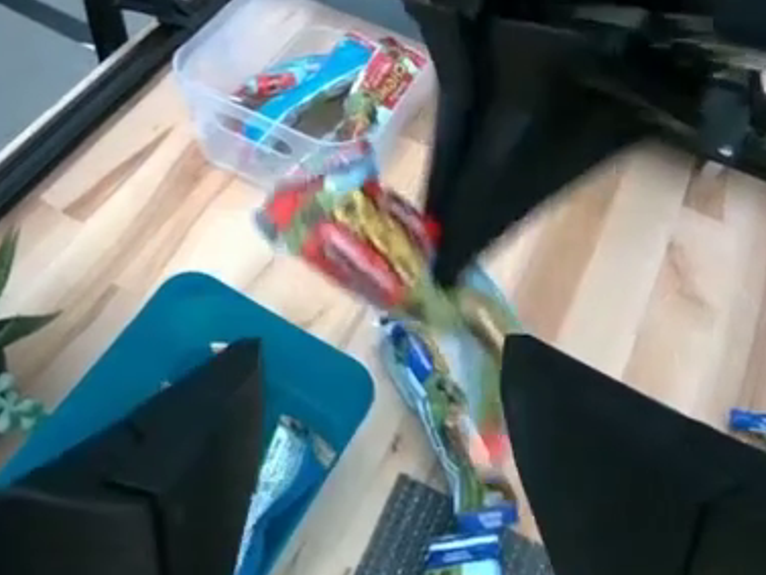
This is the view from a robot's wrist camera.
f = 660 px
(1) Along the approach axis only, how far from the fingertips to the blue bar at column 279, row 464? A rough figure will do. Spell it out.
Solution: eighteen centimetres
(2) What side-to-side motion aligns the claw with the blue bar at column 279, row 464? A rough figure will do. Spell it out.
Solution: four centimetres left
